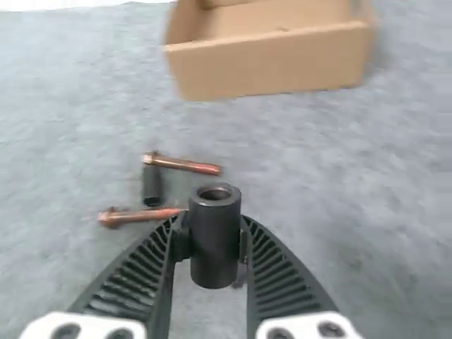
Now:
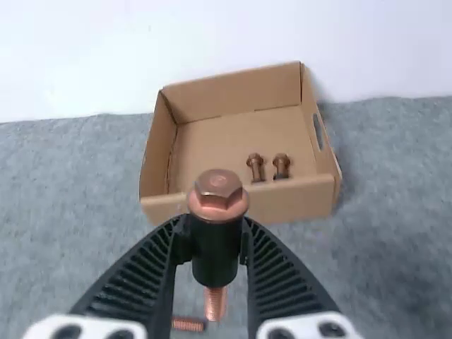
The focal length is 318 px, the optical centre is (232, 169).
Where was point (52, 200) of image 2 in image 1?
[81, 72]
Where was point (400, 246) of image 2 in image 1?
[432, 113]
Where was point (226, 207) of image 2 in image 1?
moved
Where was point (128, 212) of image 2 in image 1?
[153, 82]
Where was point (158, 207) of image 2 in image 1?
[183, 57]
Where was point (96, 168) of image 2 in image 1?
[124, 47]
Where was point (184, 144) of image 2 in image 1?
[213, 26]
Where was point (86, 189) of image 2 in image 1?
[114, 64]
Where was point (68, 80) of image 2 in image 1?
out of view
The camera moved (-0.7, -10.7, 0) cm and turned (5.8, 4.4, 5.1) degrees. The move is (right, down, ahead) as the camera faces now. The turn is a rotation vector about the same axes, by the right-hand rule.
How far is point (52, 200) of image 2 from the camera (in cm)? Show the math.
Match in image 1: (81, 72)
Lens distortion: small
Corrected for the turn = (81, 72) rotated by (-5.8, -4.4, -5.1) degrees = (47, 118)
Shift in y = 118 - 200 = -82 px
Pixels from centre = 118 - 169 = -51 px
Depth = (focal length · move down - pixels from centre · move ahead) / shift = (318 · (-10.7) - (-51) · 0) / (-82) = (-3402.6 - 0) / (-82) = -3402.6 / (-82) = 41.5 cm
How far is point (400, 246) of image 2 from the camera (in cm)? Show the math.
Match in image 1: (432, 113)
Lens distortion: small
Corrected for the turn = (432, 113) rotated by (-5.8, -4.4, -5.1) degrees = (393, 132)
Shift in y = 132 - 246 = -114 px
Pixels from centre = 132 - 169 = -37 px
Depth = (focal length · move down - pixels from centre · move ahead) / shift = (318 · (-10.7) - (-37) · 0) / (-114) = (-3402.6 - 0) / (-114) = -3402.6 / (-114) = 29.8 cm
